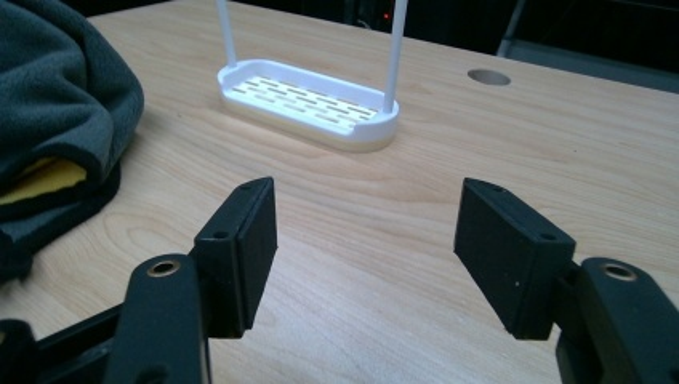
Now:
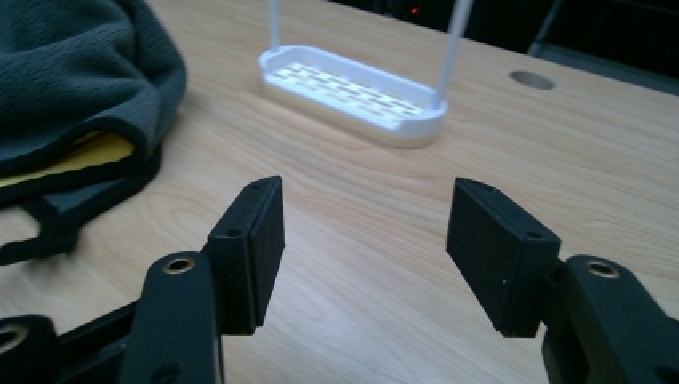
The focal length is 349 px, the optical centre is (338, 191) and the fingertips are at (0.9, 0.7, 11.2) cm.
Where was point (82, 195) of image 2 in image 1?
[37, 222]
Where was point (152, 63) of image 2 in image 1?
[106, 87]
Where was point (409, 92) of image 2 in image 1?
[365, 97]
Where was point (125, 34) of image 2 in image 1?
[75, 61]
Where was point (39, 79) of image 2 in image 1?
out of view
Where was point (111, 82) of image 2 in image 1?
[61, 109]
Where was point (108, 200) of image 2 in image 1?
[63, 225]
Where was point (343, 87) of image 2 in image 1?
[301, 97]
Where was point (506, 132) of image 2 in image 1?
[462, 129]
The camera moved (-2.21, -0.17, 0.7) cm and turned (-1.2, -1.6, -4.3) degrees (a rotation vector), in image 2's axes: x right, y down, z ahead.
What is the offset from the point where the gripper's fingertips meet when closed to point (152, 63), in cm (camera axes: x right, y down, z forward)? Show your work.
In image 1: (106, 87)
Lens distortion: small
Corrected for the turn = (106, 87) rotated by (1.2, 1.6, 4.3) degrees = (127, 64)
Disparity in x = 127 - 152 = -25 px
Pixels from centre = 127 - 338 = -211 px
Depth = (focal length · move right - pixels from centre · move ahead) / disparity = (349 · (-2.21) - (-211) · 0.7) / (-25) = (-771.29 - (-147.7)) / (-25) = -623.59 / (-25) = 24.9 cm
Right of the camera ≈ -13.4 cm
Down from the camera ≈ -9.3 cm
Offset = (right, down, depth) - fingertips = (-13.4, -9.3, 24.9) - (0.9, 0.7, 11.2) = (-14.3, -10.0, 13.7) cm
Between the fingers? no
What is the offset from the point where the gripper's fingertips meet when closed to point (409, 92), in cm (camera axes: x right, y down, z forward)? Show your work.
In image 1: (365, 97)
Lens distortion: small
Corrected for the turn = (365, 97) rotated by (1.2, 1.6, 4.3) degrees = (382, 92)
Disparity in x = 382 - 409 = -27 px
Pixels from centre = 382 - 338 = 44 px
Depth = (focal length · move right - pixels from centre · move ahead) / disparity = (349 · (-2.21) - 44 · 0.7) / (-27) = (-771.29 - 30.8) / (-27) = -802.09 / (-27) = 29.7 cm
Right of the camera = (x - centre x) · depth / focal length = (409 - 338) · 29.7 / 349 = 6.0 cm
Down from the camera = (y - centre y) · depth / focal length = (92 - 191) · 29.7 / 349 = -8.4 cm
Offset = (right, down, depth) - fingertips = (6.0, -8.4, 29.7) - (0.9, 0.7, 11.2) = (5.1, -9.1, 18.5) cm
Between the fingers? no
